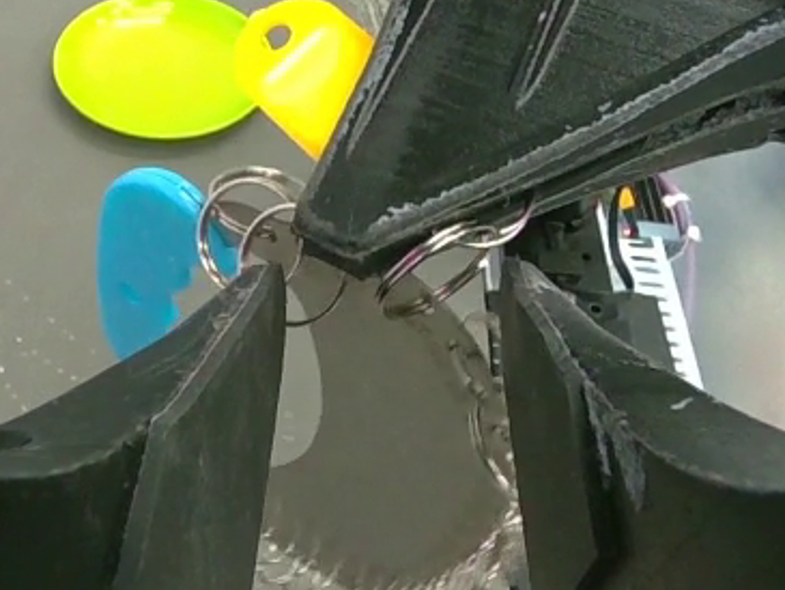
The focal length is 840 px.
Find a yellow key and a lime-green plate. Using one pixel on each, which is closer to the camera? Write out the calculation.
Yellow key: at (302, 54), depth ≈ 14.1 cm
Lime-green plate: at (145, 61), depth ≈ 60.4 cm
Comparison: 14.1 < 60.4
Answer: yellow key
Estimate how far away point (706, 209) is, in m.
0.60
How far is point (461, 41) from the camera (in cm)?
13.1
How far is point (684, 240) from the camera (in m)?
0.58
